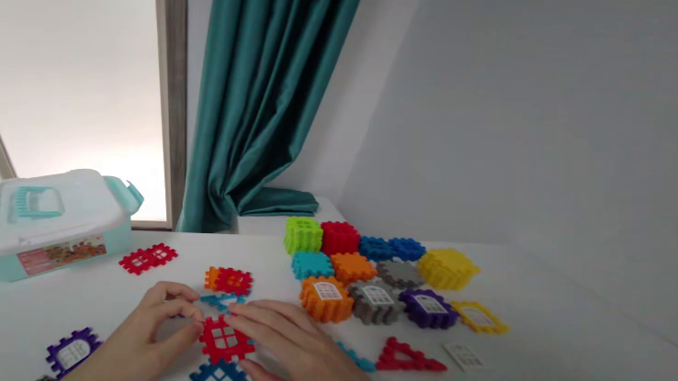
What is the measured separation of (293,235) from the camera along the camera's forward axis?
515mm

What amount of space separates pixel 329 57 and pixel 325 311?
0.776m

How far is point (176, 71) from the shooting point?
0.764 meters

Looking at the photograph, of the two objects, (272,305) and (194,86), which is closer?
(272,305)

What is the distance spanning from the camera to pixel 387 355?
0.426 m

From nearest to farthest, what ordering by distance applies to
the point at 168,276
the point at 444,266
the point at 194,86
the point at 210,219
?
1. the point at 168,276
2. the point at 444,266
3. the point at 194,86
4. the point at 210,219

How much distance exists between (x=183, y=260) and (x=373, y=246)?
337 mm

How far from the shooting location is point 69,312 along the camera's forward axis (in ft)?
0.954

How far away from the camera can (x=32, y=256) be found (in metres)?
0.290

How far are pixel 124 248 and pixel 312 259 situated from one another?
12.27 inches

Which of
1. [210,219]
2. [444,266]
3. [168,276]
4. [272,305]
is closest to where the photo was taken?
[272,305]

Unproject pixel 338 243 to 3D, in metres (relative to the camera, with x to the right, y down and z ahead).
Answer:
(-0.006, 0.117, 0.540)

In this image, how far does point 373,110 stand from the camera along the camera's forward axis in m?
1.133

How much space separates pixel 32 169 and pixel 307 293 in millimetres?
1585

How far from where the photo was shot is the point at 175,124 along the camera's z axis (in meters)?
0.880

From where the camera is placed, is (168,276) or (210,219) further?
(210,219)

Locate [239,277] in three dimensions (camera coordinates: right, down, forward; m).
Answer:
(-0.147, 0.184, 0.450)

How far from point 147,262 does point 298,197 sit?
0.834m

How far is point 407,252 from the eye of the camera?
62.0 cm

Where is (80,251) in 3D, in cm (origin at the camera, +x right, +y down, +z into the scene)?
(-37.8, 13.7, 34.6)

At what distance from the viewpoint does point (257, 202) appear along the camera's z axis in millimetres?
1097

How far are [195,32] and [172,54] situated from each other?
0.359 feet

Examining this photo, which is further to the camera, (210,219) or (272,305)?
(210,219)
